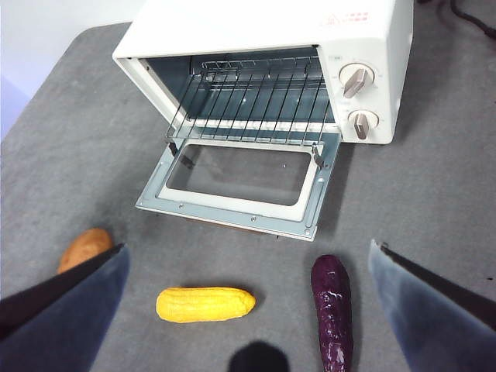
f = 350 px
Suppose the eggplant gets flicked horizontally so it crosses the whole picture before leaving. Does it go right or left?
A) right
B) left
B)

If I stand where the camera is, which way do I move my hand to go from the yellow corn cob to the eggplant, right or left?
A) left
B) right
B)

